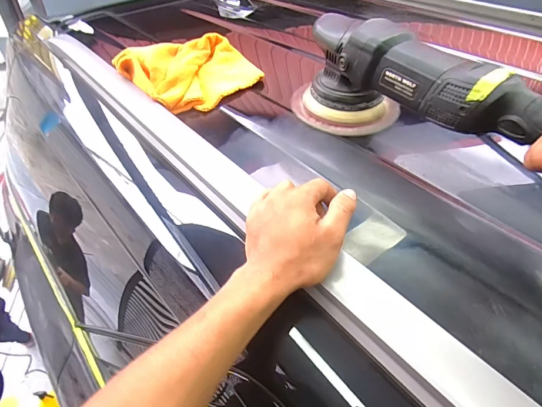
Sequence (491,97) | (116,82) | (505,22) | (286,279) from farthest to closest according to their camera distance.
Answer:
(505,22), (116,82), (491,97), (286,279)

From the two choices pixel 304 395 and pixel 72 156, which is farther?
pixel 72 156

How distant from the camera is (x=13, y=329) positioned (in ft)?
6.466

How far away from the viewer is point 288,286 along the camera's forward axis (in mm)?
298

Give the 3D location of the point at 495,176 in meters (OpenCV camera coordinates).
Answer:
(0.284, -0.035, 0.434)

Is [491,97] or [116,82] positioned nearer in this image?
[491,97]

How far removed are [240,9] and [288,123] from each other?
71.3 centimetres

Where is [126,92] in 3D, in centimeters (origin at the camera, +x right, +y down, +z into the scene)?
(-26.7, -20.5, 63.2)

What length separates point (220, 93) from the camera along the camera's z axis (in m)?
0.588

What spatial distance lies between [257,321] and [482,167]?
0.360m

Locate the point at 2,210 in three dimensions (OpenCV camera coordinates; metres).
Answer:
(-0.900, 0.025, 1.150)

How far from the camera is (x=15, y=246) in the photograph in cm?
104.1

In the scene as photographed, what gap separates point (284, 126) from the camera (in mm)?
532

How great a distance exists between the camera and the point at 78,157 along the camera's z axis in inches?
41.44

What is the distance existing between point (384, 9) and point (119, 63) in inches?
31.73

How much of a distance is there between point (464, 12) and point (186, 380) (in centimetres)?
120.2

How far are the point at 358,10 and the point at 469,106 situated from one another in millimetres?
822

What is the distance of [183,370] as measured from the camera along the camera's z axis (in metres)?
0.251

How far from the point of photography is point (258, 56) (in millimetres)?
1027

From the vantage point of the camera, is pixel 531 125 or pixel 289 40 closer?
pixel 531 125

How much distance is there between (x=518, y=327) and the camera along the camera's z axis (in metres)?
0.307

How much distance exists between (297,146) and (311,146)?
2.1cm

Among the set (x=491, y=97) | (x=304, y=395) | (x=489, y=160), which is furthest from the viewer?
(x=489, y=160)
